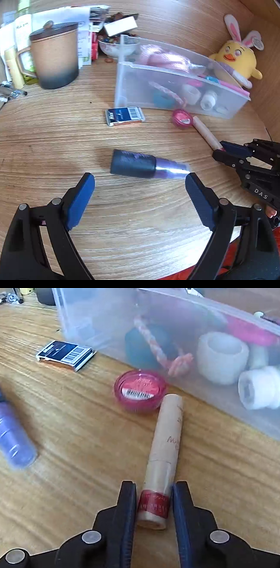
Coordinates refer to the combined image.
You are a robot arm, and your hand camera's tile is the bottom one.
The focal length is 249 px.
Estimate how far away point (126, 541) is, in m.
0.078
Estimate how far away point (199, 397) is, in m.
0.171
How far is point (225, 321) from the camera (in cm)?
11.5
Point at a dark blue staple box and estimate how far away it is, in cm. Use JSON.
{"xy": [65, 354], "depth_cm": 20.0}
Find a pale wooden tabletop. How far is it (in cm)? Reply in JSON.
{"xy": [257, 524], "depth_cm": 11.7}
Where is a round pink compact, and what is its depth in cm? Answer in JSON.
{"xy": [141, 390], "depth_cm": 16.5}
